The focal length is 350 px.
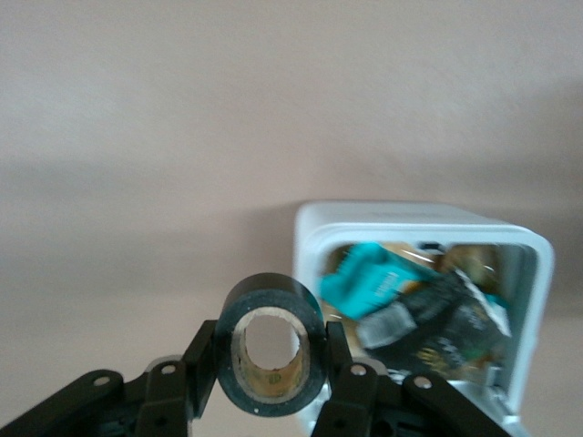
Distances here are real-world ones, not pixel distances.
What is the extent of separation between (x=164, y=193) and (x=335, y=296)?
0.572 ft

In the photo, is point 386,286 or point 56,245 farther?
point 56,245

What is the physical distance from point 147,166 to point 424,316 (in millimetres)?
245

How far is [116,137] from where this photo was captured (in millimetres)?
292

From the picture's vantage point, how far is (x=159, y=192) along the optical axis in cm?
30.4

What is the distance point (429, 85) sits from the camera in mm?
297

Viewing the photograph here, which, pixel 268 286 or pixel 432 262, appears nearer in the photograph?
pixel 268 286

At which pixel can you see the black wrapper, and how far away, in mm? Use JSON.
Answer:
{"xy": [445, 329], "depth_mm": 214}

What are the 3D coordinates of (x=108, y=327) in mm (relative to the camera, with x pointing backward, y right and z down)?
(-329, -174, 98)

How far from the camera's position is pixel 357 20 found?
11.10 inches

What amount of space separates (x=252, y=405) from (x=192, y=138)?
0.22 metres

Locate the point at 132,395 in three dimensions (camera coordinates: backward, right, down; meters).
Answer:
(-0.109, -0.050, 0.054)

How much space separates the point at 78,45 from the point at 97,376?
27.3 cm

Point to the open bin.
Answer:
(410, 217)

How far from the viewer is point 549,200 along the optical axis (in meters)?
0.33

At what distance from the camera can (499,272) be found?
0.769ft

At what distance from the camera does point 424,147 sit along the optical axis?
30.8cm

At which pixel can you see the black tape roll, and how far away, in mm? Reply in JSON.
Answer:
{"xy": [265, 287], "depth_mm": 142}

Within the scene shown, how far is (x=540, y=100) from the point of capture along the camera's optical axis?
1.000 ft

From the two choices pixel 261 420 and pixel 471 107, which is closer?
pixel 471 107
